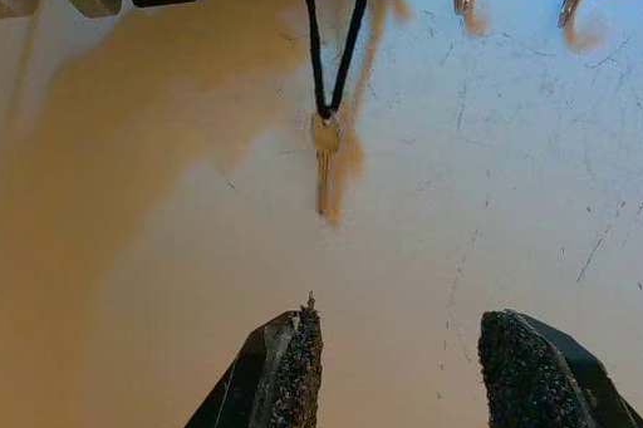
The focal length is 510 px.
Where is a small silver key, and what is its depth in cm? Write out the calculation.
Position in the image: (325, 128)
Endpoints: (325, 119), (325, 214)
Size in pixels = 214 − 119 = 95 px
True size ≈ 4.6 cm
Distance = focal length × true size ÷ size in pixels = 510 × 4.6 ÷ 95 = 24.7 cm
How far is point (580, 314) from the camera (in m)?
0.225
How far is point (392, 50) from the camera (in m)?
0.220
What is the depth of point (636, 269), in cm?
21.0
